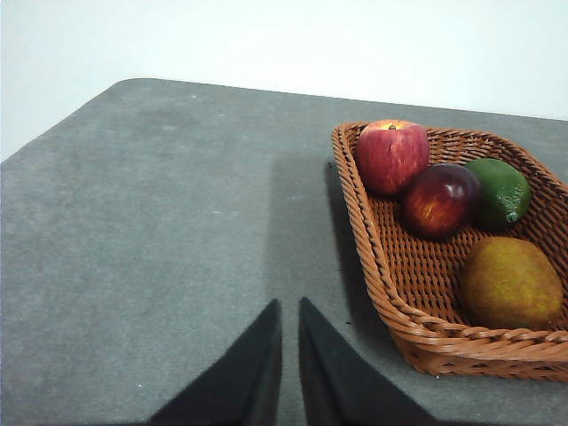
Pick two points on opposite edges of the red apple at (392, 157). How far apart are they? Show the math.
Physical span ≈ 7.0 cm
Edges: (392, 120), (392, 193)
Apparent span = 193 − 120 = 73 px
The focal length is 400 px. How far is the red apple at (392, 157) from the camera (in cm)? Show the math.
Depth = focal length × physical span / apparent span = 400 × 7.0 / 73 = 38.4 cm
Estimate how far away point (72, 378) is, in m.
0.219
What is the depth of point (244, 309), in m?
0.274
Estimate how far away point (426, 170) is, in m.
0.345
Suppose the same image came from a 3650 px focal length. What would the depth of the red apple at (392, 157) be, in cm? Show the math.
Depth = focal length × physical span / apparent span = 3650 × 7.0 / 73 = 350.0 cm
